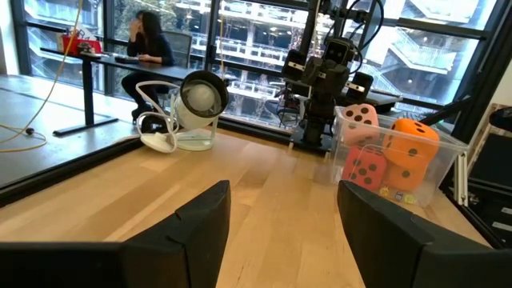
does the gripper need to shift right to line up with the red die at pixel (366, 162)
yes
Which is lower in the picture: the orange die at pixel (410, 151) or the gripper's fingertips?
The gripper's fingertips are lower in the picture.
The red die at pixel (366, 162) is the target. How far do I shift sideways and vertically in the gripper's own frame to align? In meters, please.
In the end effector's frame, pointing the fingers straight at the red die at pixel (366, 162) calls for a shift of 0.194m right and 0.139m down.
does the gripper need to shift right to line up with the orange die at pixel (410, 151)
yes
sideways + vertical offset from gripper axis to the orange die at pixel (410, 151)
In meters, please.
It's 0.263m right and 0.111m down in the gripper's frame.
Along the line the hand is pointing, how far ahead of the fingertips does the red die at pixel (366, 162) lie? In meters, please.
About 0.354m along the axis.
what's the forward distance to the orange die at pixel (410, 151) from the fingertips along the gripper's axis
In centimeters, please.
Roughly 34.0cm.
